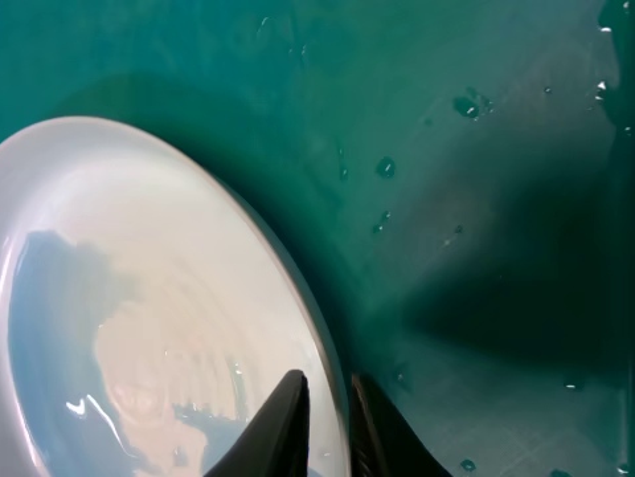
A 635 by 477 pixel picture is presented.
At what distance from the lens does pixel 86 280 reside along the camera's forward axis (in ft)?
0.539

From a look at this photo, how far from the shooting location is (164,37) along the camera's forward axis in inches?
5.48

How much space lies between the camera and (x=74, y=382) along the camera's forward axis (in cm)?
17.6

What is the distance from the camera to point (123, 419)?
0.544 ft

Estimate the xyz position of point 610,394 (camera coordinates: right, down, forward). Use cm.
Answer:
(6.6, 3.5, 9.4)

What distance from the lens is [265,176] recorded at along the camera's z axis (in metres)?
0.128

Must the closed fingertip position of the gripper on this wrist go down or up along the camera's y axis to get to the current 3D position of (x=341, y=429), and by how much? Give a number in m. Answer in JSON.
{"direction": "down", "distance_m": 0.020}

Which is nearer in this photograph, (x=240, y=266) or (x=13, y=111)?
(x=240, y=266)

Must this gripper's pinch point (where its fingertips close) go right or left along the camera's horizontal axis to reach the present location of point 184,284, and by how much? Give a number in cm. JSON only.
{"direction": "left", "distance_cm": 4.6}

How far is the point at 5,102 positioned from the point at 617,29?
214 mm

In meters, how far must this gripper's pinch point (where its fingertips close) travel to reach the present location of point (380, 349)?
0.028

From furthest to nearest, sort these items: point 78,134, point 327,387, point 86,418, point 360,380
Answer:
point 86,418 > point 78,134 > point 327,387 > point 360,380

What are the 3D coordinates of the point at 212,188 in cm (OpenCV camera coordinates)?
(-3.2, -1.5, 13.1)

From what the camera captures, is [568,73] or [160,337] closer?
[568,73]

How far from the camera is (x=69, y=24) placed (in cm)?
15.8

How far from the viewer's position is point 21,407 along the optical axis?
189mm

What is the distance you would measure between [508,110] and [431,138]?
0.018m

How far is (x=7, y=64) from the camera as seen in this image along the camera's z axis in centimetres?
17.7

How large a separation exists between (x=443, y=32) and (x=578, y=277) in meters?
0.065

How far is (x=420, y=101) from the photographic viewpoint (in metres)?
0.106

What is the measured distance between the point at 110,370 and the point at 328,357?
0.095m

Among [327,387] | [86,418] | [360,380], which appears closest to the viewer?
[360,380]

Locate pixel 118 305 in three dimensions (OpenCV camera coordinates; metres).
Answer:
(-0.073, 0.024, 0.158)

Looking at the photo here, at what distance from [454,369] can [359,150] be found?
0.062 m

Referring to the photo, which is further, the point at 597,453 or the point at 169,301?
the point at 169,301

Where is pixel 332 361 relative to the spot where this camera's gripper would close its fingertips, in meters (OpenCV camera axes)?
(0.002, 0.000, 0.027)

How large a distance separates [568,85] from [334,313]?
8.0 cm
